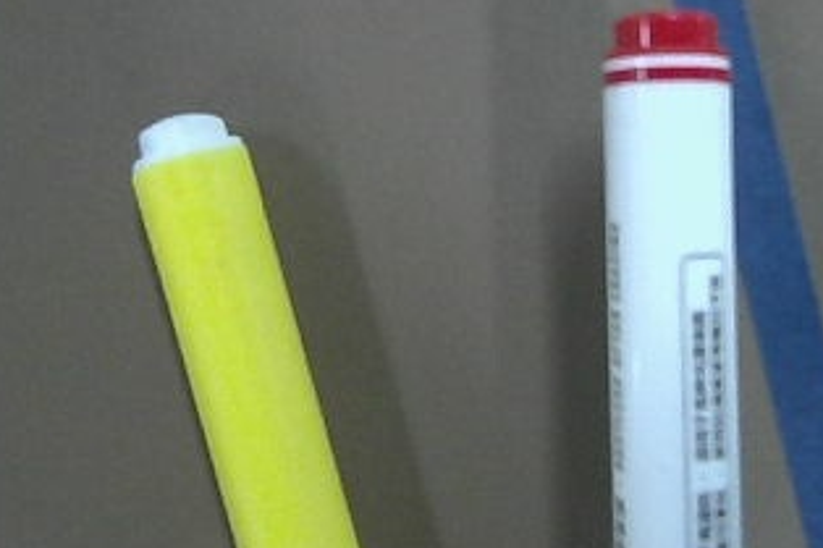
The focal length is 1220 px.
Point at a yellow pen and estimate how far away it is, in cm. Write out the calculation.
Position in the image: (192, 176)
Opposite edges: (211, 453), (324, 422)
Size in the image = sqrt((324 - 211)^2 + (453 - 422)^2) = 117 px
Physical size: about 1.8 cm
Depth = focal length * physical size / size in the image = 1220 * 1.8 / 117 = 18.8 cm
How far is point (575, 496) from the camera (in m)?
0.194
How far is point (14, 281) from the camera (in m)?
0.197
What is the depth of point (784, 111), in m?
0.201
